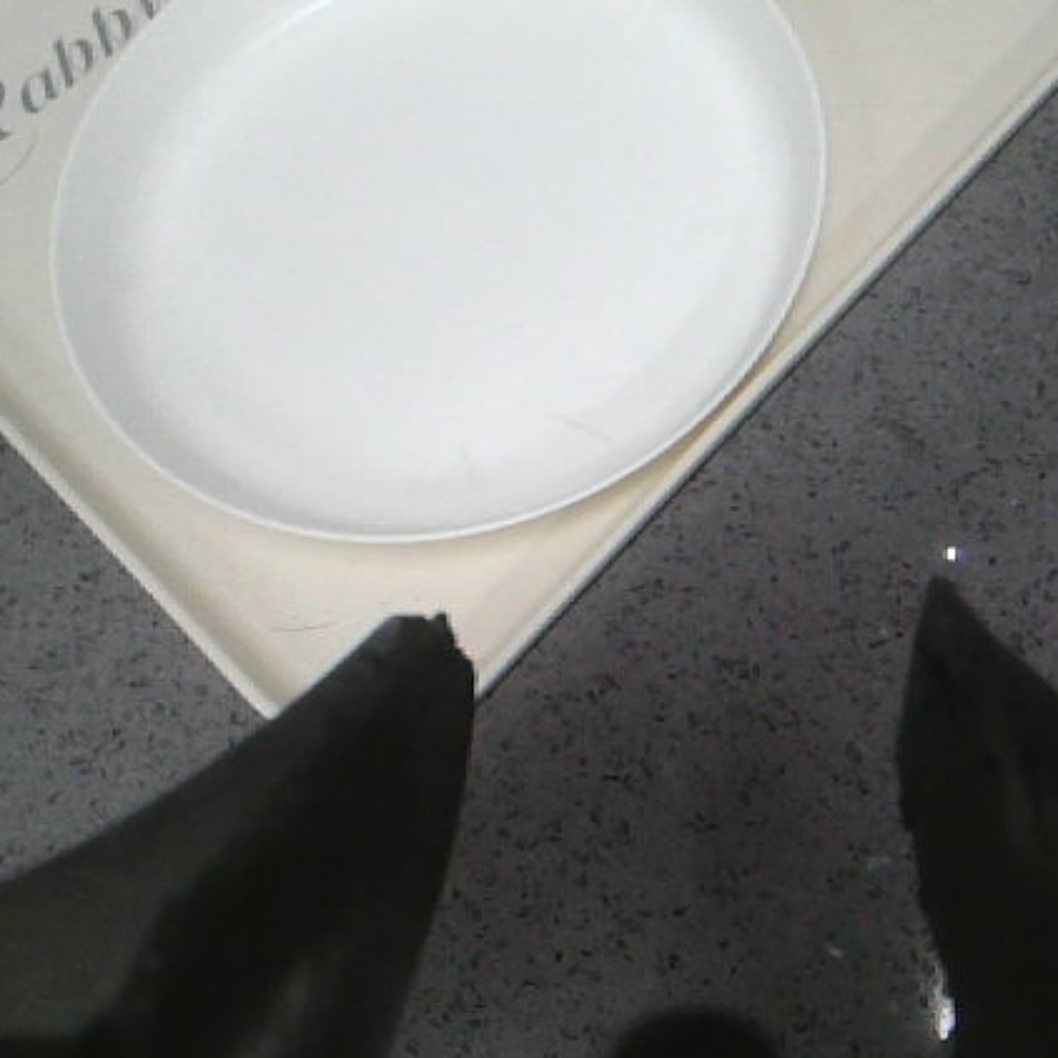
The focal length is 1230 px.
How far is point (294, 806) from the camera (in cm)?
8.2
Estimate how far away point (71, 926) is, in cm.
6.8
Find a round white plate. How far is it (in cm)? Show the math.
Pixel: (437, 211)
Edges: (56, 209), (818, 209)
Apparent size = 818 - 56 = 762 px
Actual size ≈ 18.1 cm
Depth = focal length * actual size / apparent size = 1230 * 18.1 / 762 = 29.2 cm
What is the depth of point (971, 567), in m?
0.262
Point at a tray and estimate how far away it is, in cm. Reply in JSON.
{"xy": [8, 23], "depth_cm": 34.9}
